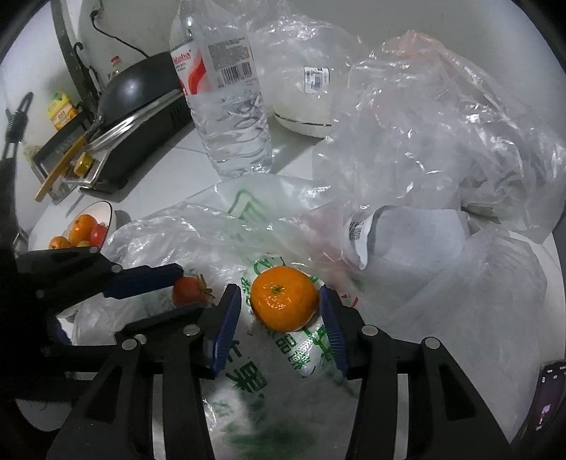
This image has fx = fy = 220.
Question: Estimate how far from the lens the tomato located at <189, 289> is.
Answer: 13.3 cm.

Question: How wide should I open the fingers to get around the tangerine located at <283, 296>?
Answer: 3.7 cm.

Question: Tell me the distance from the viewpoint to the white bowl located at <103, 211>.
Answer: 22.7 cm.

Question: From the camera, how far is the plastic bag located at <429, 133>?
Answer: 7.3 cm.

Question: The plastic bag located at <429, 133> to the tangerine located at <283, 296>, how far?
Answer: 10.9 cm.

